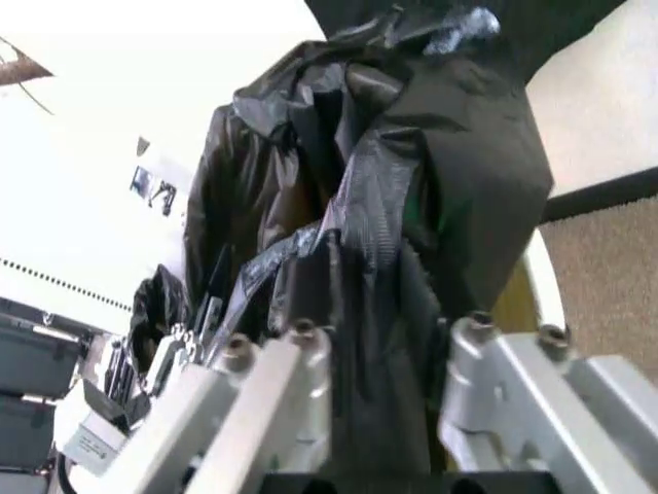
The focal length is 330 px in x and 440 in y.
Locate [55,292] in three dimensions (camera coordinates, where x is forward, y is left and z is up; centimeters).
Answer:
(101.1, 83.1, -10.3)

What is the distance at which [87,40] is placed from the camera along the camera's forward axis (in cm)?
49.6

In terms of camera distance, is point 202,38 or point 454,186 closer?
point 454,186

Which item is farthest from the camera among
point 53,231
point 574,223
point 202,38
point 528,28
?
point 53,231

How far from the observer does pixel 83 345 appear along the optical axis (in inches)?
113.40

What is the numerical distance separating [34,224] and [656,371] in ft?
4.616

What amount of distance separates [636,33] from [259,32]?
0.436 metres

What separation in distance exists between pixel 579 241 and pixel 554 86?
0.263m

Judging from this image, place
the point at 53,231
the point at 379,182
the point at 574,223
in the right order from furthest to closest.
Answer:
the point at 53,231 > the point at 574,223 > the point at 379,182

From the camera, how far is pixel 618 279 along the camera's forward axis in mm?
530

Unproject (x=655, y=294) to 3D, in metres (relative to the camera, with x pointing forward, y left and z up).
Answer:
(0.495, -0.494, -0.053)

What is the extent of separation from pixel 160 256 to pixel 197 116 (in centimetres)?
76.3

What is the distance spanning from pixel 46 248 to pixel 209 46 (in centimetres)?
85.1

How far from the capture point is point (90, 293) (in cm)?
104.5

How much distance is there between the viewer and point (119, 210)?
1123mm

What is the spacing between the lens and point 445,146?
0.422ft

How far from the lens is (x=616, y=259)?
0.540 metres

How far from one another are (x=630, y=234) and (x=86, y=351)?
357.4 cm

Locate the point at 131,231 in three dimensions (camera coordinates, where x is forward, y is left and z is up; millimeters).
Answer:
(1143, 673, 44)

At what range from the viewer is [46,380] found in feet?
8.737

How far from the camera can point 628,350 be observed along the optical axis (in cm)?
49.4

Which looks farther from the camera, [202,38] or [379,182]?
[202,38]
